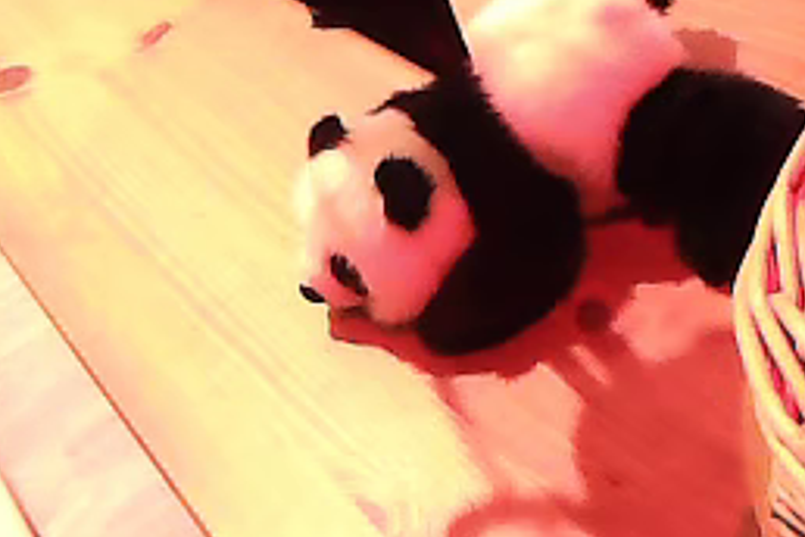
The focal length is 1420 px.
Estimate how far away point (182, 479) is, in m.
0.49
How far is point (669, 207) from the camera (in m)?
0.47
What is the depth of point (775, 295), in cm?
27.6
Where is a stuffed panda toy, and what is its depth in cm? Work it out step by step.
Location: (447, 201)
Edge pixels: (366, 317), (706, 68)
Apparent span = √((706 − 366)² + (317 − 68)²) = 421 px
Real span ≈ 13.9 cm
Distance = focal length × real span ÷ apparent span = 1420 × 13.9 ÷ 421 = 46.9 cm
